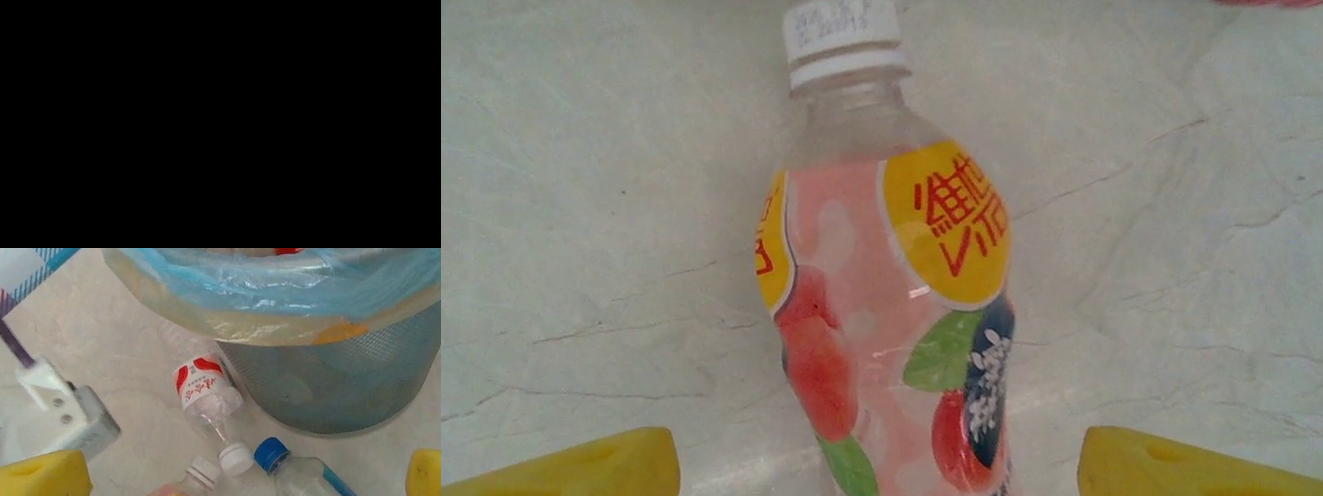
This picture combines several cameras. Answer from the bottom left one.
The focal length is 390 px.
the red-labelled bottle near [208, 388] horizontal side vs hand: left
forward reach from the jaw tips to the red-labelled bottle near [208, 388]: 26.1 cm
